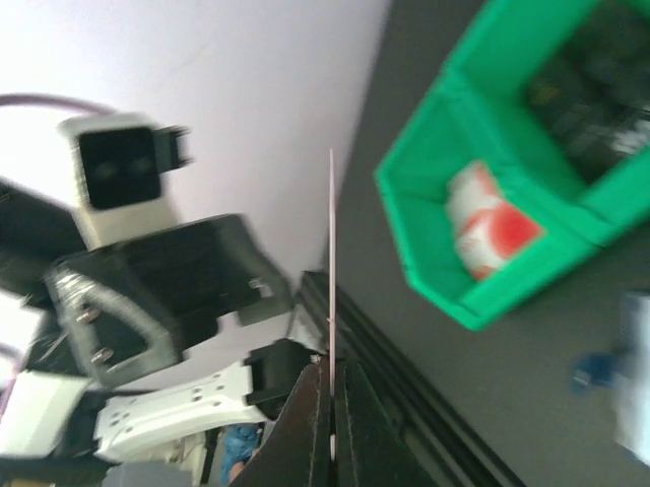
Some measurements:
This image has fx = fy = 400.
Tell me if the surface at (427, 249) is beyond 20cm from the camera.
Yes.
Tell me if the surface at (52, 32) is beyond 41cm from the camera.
Yes.
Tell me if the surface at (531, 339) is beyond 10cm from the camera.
Yes.
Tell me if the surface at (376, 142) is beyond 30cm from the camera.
Yes.
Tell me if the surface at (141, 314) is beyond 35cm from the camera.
No.
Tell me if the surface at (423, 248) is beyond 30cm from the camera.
Yes.
